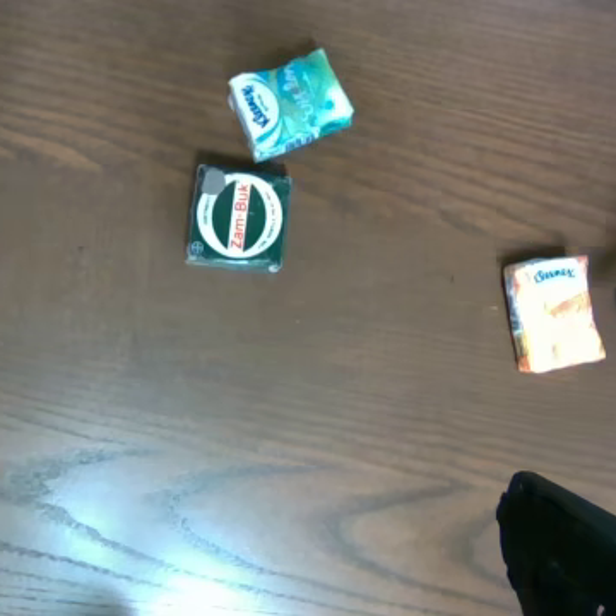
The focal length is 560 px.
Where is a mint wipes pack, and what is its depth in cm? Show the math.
Position in the image: (288, 101)
Edges: (242, 123), (338, 82)
Span in pixels = √((338 - 242)² + (123 - 82)²) = 104 px
Physical span ≈ 6.9 cm
Distance from the camera = focal length · physical span / span in pixels = 560 · 6.9 / 104 = 37.2 cm
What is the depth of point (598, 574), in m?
0.071
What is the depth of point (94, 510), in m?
0.364
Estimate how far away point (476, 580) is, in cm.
38.3
